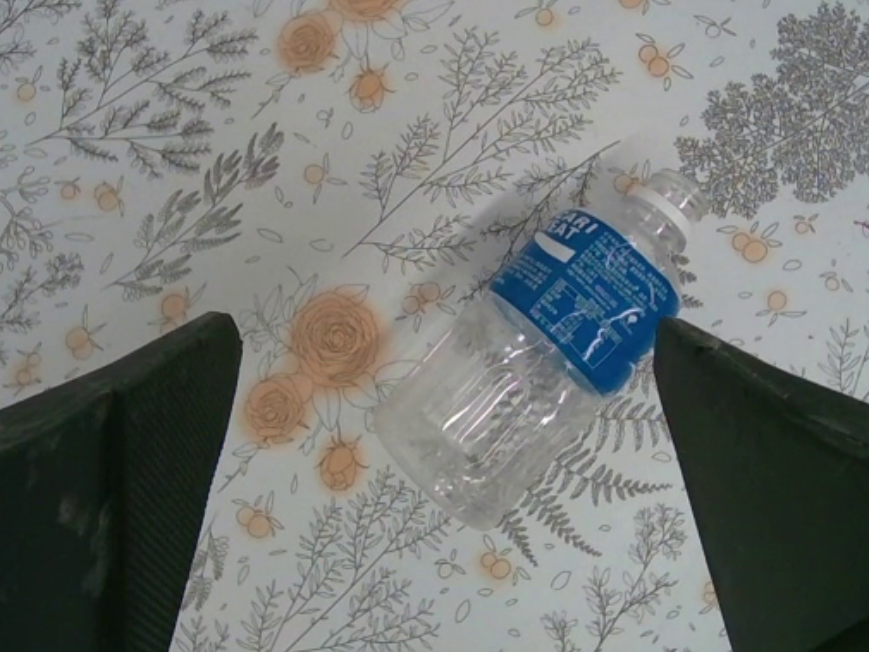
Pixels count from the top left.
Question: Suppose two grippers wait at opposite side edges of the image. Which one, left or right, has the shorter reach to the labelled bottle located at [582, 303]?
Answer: right

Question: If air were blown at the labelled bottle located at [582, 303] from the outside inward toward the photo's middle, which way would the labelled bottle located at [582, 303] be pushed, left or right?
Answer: left

